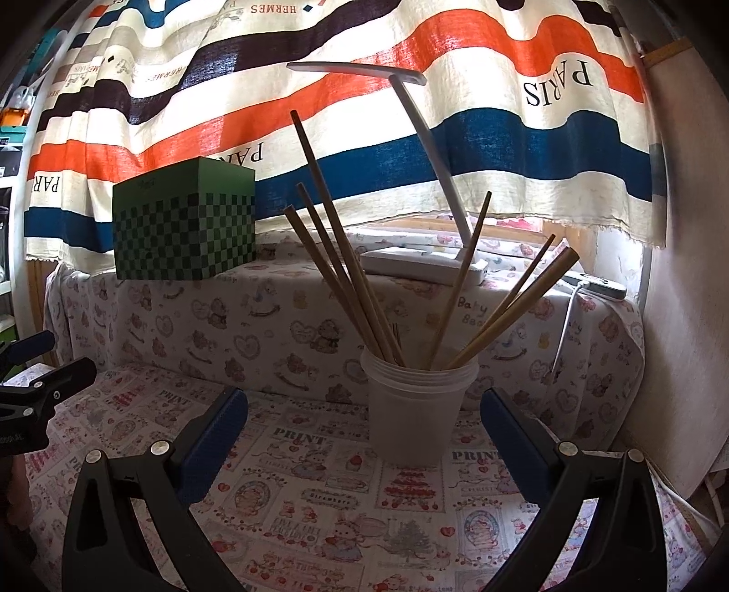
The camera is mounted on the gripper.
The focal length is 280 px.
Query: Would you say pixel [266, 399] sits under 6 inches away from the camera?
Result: No
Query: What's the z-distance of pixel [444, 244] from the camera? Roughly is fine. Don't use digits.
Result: Fourteen inches
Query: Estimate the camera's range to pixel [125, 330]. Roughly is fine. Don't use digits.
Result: Twelve inches
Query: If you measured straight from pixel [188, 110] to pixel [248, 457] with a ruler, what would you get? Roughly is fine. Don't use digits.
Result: Eighteen inches
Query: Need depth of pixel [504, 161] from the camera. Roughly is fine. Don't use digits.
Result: Eight inches
